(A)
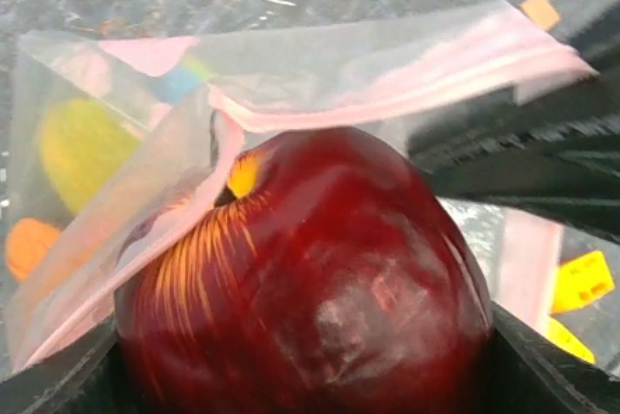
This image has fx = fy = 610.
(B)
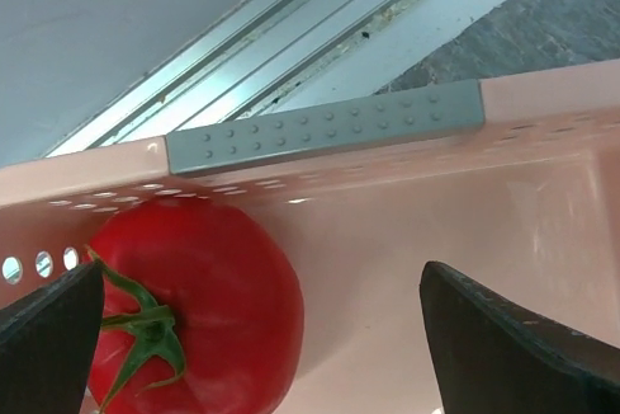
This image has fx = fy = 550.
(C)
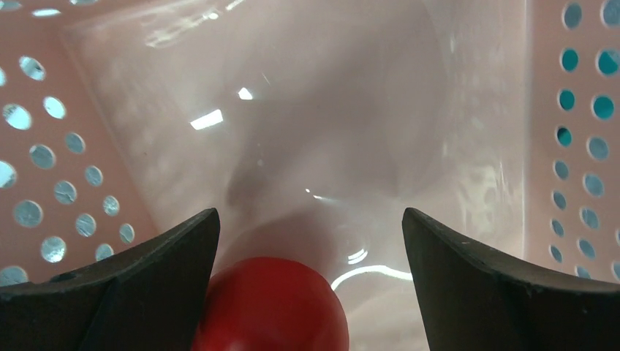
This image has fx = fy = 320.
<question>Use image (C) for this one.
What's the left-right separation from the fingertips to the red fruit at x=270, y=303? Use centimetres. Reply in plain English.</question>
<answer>1.6 centimetres to the left or so.</answer>
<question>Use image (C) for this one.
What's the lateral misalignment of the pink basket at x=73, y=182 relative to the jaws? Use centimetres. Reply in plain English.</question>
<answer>About 9.2 centimetres to the left.</answer>
